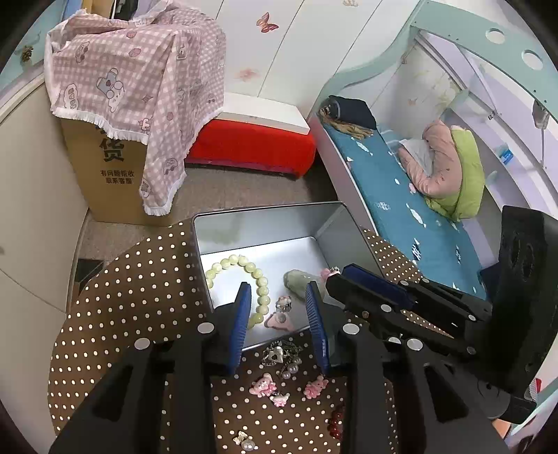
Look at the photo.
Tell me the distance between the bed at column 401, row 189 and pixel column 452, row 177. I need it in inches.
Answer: It comes to 15.1 inches.
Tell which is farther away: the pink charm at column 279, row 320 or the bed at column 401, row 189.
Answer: The bed is the farther one.
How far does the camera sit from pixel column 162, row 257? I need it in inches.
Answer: It's about 7.1 inches away.
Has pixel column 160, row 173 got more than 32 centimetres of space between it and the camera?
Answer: yes
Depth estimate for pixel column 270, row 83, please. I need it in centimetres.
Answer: It's about 110.0 centimetres away.
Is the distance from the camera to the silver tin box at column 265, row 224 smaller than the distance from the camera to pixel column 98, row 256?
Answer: yes
